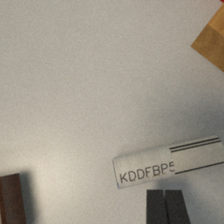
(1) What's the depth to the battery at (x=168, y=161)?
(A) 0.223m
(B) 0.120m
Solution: (B) 0.120m
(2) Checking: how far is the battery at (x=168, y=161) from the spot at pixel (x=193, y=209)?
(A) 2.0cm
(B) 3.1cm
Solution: (B) 3.1cm
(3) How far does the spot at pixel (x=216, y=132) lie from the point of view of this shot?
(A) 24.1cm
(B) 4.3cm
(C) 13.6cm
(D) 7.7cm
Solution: (C) 13.6cm
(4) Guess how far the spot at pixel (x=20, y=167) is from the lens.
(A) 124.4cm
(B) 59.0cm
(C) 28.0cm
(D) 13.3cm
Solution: (D) 13.3cm
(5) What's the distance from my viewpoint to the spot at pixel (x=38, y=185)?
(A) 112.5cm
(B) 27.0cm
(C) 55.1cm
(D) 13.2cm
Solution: (D) 13.2cm
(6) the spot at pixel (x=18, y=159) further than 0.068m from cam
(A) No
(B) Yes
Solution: (B) Yes
